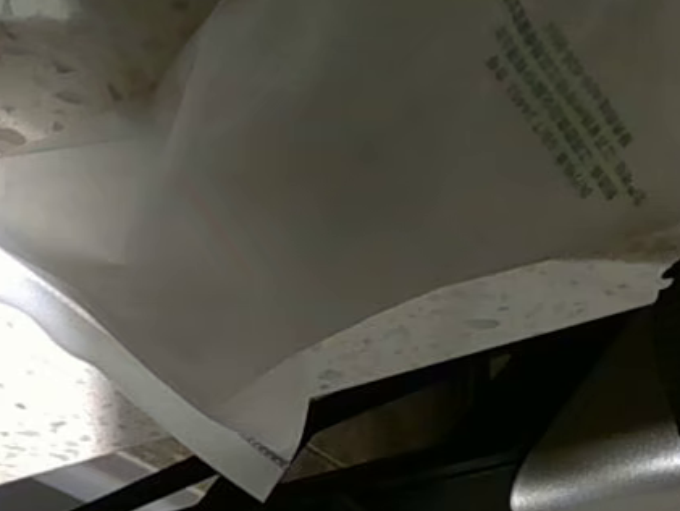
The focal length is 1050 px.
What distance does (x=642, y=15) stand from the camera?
0.119m

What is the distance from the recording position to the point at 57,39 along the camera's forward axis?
12.9 centimetres

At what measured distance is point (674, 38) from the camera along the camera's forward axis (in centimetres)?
12.1

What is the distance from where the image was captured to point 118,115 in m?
0.139

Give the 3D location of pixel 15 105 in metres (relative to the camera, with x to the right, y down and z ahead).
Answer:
(-0.044, -0.020, 0.140)

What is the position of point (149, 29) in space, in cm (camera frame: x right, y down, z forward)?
(-2.3, -2.7, 12.7)

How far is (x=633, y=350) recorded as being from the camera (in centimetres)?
26.2

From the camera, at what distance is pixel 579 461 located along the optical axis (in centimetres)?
25.7

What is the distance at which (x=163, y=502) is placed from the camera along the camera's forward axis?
0.351m

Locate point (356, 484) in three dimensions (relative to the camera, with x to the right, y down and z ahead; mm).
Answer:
(4, 65, 297)

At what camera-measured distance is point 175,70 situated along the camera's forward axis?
12.8 centimetres

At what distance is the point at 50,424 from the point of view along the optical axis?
223 mm
